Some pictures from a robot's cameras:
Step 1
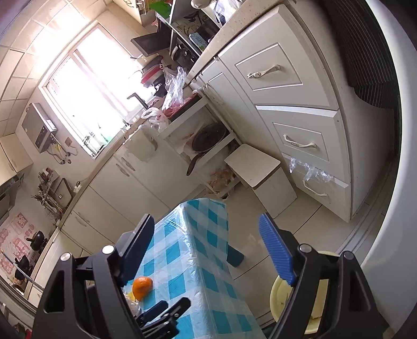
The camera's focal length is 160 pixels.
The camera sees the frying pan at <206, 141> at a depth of 1061 millimetres.
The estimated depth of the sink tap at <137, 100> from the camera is 1373 millimetres.
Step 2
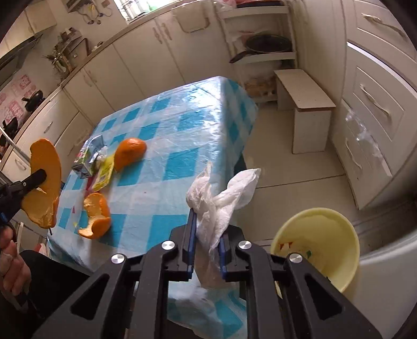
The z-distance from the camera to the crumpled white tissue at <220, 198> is 100 millimetres.
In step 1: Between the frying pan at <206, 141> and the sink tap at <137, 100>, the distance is 882 millimetres.
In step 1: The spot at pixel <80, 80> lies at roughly 1250 millimetres from the camera.
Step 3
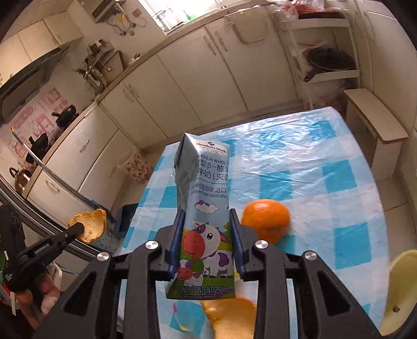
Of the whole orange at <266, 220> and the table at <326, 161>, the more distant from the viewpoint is the table.
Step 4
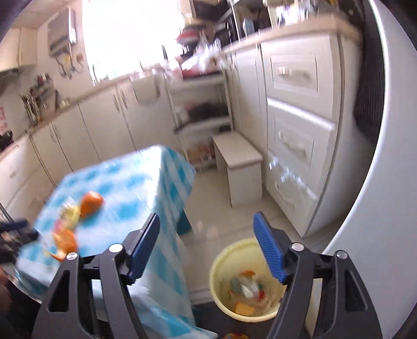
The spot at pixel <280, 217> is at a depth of 709 millimetres.
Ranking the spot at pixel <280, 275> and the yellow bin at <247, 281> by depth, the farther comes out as the yellow bin at <247, 281>.
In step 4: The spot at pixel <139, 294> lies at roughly 148 millimetres from the camera.
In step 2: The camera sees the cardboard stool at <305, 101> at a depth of 497 millimetres.
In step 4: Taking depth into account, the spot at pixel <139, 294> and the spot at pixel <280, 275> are 182 millimetres apart.
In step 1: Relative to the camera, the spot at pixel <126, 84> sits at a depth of 1446 millimetres.
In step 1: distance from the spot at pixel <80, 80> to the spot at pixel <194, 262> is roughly 2129 millimetres
